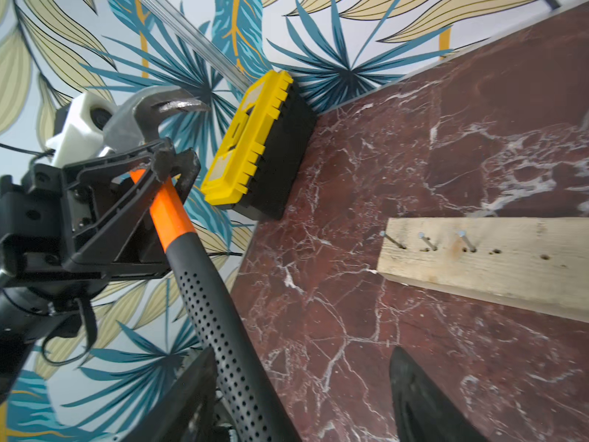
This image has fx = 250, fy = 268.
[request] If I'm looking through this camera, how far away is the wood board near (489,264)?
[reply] Somewhere near 10.1 inches.
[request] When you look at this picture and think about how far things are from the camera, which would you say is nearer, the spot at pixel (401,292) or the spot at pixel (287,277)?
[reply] That would be the spot at pixel (401,292).
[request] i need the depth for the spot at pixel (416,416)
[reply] 2.8 inches, roughly.
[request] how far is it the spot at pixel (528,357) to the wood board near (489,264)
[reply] Roughly 3.4 inches.
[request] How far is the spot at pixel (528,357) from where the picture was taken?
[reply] 9.4 inches, roughly.
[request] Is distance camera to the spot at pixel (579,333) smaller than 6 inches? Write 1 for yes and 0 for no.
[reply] 0
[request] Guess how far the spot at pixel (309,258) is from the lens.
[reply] Estimated at 20.4 inches.
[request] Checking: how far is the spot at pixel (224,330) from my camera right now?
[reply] 4.7 inches or so.
